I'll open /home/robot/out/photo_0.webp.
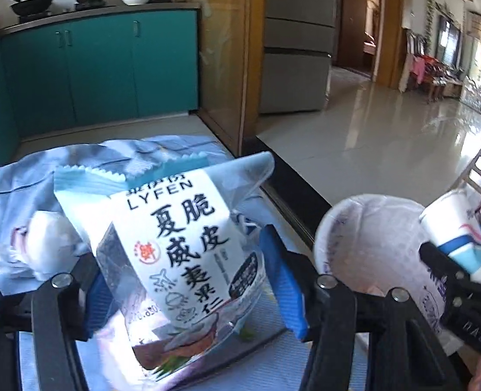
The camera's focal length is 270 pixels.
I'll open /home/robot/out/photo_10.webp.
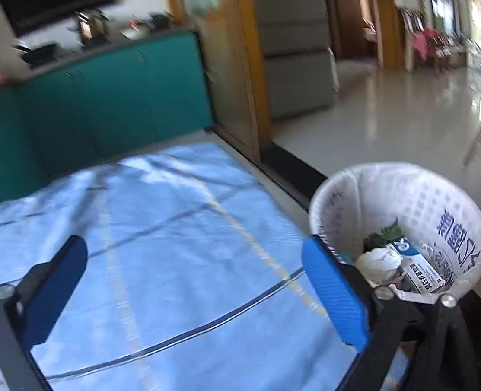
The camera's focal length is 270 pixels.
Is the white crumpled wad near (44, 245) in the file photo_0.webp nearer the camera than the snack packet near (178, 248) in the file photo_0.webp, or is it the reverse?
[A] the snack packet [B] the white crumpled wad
A
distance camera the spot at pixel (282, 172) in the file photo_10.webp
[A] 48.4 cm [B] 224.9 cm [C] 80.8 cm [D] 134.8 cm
D
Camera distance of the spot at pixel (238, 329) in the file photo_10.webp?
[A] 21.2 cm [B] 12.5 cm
A
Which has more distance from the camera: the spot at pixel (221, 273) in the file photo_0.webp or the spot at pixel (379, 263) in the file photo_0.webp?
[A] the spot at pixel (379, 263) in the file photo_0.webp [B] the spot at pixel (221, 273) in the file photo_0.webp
A
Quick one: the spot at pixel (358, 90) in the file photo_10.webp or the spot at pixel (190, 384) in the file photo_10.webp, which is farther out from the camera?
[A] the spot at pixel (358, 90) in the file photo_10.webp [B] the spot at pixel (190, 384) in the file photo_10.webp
A
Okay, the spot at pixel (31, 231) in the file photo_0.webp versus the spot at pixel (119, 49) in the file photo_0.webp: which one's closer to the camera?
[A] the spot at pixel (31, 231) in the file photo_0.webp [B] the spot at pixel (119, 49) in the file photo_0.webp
A
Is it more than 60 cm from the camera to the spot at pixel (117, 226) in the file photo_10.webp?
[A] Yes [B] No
B
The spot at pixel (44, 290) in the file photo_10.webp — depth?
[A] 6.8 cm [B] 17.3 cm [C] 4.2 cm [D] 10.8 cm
A
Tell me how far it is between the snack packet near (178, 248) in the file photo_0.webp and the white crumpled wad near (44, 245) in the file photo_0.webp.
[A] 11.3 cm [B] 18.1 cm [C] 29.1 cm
B
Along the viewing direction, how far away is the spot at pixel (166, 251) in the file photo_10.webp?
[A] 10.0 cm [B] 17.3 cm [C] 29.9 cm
C
